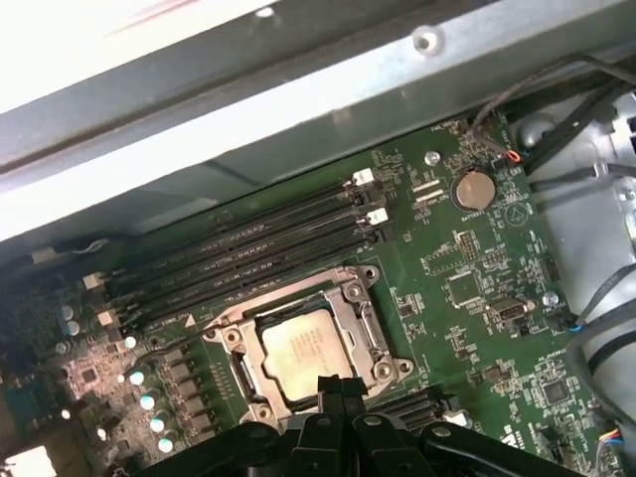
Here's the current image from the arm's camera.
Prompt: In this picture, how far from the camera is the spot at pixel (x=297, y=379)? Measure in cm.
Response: Estimated at 21.5 cm.

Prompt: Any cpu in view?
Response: yes

